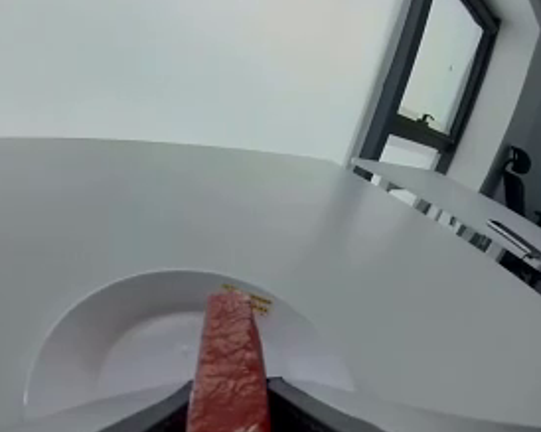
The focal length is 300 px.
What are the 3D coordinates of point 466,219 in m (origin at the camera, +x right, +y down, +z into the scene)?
(0.486, 0.005, 0.679)

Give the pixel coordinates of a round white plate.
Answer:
(105, 328)

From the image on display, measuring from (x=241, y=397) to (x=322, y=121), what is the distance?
1.188m

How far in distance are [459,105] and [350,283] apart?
1921 millimetres

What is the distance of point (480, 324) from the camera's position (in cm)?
27.9

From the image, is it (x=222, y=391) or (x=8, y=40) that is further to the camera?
(x=8, y=40)

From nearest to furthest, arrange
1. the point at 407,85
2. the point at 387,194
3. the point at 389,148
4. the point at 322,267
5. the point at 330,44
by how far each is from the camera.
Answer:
the point at 322,267
the point at 387,194
the point at 330,44
the point at 407,85
the point at 389,148

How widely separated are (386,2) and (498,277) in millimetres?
1129

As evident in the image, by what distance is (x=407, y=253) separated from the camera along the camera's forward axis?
0.381 meters

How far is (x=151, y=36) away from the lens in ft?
2.181

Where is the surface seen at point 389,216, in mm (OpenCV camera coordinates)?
(202, -1, 492)

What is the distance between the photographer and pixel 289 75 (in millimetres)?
966

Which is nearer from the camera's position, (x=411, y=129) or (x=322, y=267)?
(x=322, y=267)

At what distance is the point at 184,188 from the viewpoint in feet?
1.186

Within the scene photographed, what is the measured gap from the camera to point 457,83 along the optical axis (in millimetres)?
1549

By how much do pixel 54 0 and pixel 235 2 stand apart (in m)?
0.472

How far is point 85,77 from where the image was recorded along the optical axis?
0.622 metres

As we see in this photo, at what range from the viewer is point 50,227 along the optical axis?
219mm
